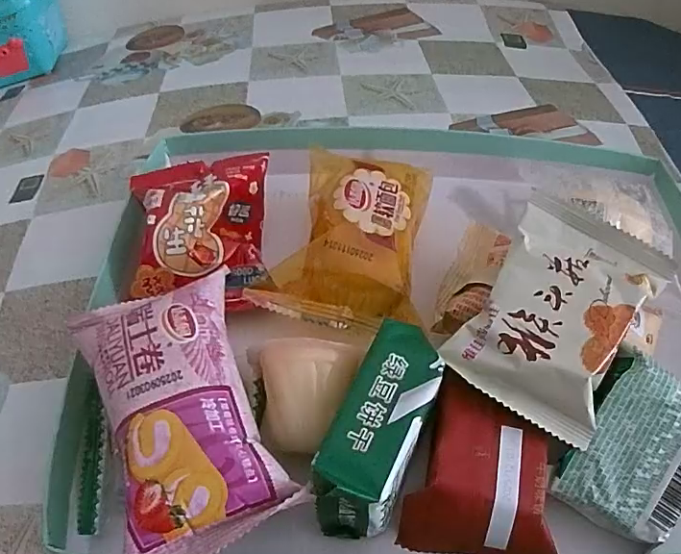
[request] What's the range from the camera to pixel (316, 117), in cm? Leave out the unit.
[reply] 37.6
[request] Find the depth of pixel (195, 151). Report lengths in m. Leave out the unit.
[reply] 0.322
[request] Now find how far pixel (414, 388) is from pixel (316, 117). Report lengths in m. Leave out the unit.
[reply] 0.236
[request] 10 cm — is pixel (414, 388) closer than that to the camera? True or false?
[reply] False
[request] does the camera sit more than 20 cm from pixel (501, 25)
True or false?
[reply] True
